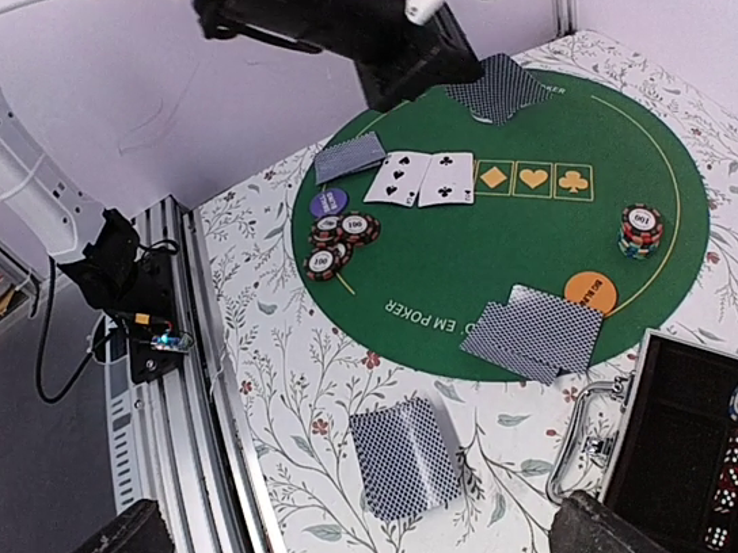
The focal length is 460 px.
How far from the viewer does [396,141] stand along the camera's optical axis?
1.917ft

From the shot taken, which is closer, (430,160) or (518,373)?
(518,373)

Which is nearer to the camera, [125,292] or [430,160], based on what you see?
[125,292]

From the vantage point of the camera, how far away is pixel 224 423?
0.418m

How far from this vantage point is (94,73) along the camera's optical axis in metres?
0.499

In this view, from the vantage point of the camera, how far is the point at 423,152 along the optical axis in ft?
1.828

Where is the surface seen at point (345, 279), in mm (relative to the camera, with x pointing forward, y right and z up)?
(475, -24, -3)

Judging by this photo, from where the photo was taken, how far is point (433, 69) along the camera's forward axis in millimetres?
246

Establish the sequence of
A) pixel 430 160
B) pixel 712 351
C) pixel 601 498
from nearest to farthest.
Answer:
pixel 601 498 → pixel 712 351 → pixel 430 160

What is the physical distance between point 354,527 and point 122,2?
63.1cm

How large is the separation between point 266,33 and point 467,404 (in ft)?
1.017

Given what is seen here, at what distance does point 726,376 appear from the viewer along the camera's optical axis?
29.0cm

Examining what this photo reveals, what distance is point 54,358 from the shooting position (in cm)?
54.0

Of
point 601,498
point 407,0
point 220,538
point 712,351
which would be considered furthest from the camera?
point 220,538

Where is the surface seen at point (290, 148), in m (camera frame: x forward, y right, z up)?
(0.704, -0.122, 0.202)

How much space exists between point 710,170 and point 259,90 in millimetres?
597

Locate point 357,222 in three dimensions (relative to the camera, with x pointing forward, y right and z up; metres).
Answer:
(0.497, -0.012, 0.058)

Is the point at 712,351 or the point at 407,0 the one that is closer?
the point at 407,0

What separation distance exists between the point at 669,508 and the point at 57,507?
1.978 feet

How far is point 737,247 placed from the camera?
0.364 metres

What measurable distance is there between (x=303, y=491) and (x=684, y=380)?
0.328 m

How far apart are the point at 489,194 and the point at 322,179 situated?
209 mm

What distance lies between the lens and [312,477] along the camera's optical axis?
0.363 metres
